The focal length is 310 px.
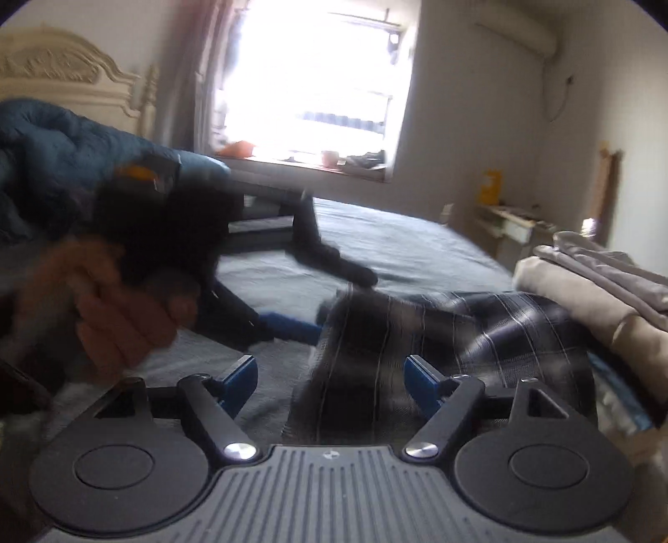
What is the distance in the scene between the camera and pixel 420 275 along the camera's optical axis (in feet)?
2.44

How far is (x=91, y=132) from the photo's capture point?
0.82 meters

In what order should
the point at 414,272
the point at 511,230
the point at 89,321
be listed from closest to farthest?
1. the point at 89,321
2. the point at 414,272
3. the point at 511,230

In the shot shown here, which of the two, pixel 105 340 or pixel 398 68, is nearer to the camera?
pixel 105 340

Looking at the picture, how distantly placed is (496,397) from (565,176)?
7.850ft

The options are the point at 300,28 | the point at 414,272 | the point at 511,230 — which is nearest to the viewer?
the point at 414,272

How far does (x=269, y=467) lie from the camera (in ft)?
0.17

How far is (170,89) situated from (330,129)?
1489 mm

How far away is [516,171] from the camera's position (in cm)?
202.1

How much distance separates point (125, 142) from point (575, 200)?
2539mm

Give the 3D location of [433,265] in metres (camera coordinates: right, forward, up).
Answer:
(0.287, 0.846, 0.063)

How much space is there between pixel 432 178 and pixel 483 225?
0.52m

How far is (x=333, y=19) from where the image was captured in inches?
80.21

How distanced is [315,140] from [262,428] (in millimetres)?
2843

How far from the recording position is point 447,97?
1.92 metres

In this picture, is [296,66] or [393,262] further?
[296,66]

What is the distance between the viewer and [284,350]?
0.38 meters

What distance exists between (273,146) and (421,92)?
139.0cm

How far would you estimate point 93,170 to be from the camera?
755mm

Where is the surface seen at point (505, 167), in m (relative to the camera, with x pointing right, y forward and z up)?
(1.357, 2.032, 0.935)

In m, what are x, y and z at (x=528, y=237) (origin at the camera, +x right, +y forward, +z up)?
(1.120, 1.505, 0.285)

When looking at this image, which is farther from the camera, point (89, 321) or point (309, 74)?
point (309, 74)

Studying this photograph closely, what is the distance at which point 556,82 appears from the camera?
1.59 meters
